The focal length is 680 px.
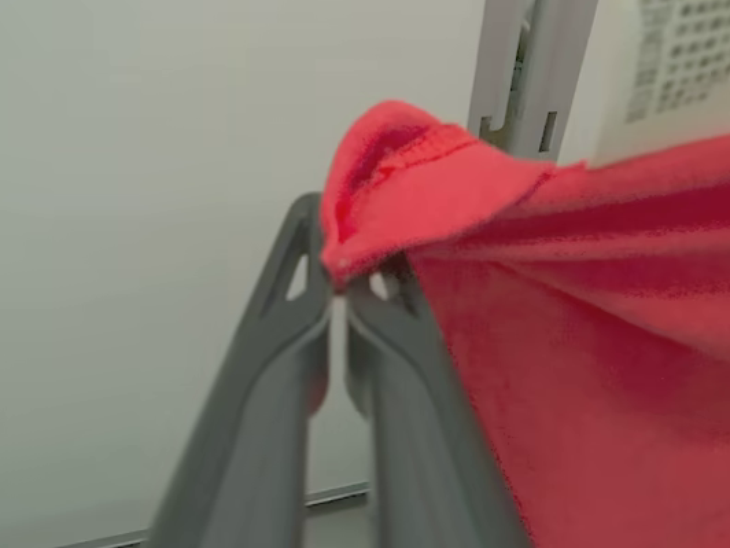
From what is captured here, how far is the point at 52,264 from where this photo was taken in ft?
1.500

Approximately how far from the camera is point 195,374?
55.6 cm

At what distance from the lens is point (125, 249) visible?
46.3cm

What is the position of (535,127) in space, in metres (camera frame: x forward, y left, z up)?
(0.479, -0.122, 0.106)

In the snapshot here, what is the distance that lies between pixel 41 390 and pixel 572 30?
481 mm

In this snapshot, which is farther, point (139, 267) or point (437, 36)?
point (139, 267)

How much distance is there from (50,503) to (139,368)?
7.45 inches

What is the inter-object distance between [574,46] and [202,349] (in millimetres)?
359

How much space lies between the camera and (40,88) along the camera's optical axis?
1.228ft

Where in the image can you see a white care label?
(708,50)

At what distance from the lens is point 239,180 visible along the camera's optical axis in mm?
448

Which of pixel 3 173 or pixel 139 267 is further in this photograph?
pixel 139 267

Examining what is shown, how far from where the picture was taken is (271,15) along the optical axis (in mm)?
379

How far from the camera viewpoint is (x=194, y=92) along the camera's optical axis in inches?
15.71

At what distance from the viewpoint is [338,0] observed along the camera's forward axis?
0.383 meters

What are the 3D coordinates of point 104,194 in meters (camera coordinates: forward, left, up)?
(0.431, 0.174, 0.053)

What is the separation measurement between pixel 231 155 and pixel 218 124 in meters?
0.025
